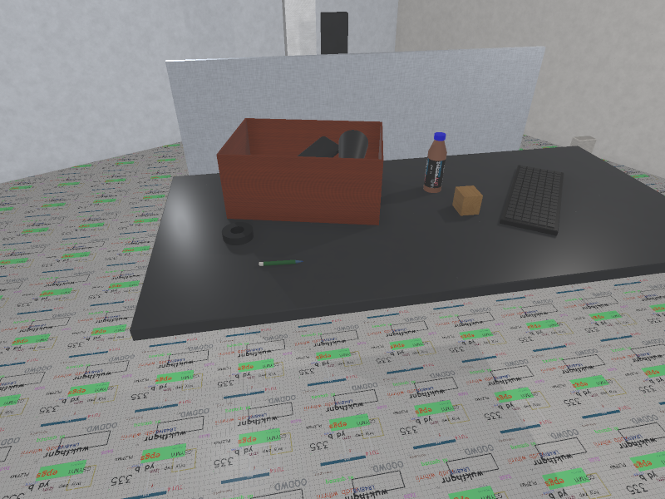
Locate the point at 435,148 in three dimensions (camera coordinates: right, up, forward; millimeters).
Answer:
(269, 265, 1123)

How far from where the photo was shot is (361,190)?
99.9 cm

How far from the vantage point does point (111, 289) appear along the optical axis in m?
2.252

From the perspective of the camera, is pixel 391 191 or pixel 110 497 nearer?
pixel 391 191

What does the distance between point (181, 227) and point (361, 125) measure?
0.544 metres

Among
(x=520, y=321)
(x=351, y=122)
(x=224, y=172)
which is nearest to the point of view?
(x=224, y=172)

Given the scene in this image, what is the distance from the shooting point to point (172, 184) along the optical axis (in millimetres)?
1235

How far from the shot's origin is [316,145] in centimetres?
114.5

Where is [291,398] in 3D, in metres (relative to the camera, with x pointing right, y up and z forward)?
(-0.164, -0.593, 1.704)

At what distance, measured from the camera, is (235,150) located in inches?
43.50

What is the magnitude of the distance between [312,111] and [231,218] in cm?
68.4

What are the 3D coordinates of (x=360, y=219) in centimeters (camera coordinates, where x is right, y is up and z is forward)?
(6.8, 7.4, 104.3)

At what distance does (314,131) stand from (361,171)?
290 millimetres

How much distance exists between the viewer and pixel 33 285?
228.1cm

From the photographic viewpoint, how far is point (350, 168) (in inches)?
38.18

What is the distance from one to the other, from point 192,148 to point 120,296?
1.055 metres

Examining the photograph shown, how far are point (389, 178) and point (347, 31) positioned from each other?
5.484ft

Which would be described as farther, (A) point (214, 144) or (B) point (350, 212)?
(A) point (214, 144)

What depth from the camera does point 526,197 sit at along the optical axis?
3.726 ft

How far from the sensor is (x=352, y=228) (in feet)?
3.404

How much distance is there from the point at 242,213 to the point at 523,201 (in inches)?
28.37

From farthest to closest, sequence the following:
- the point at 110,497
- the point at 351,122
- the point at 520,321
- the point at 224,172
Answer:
the point at 520,321, the point at 110,497, the point at 351,122, the point at 224,172
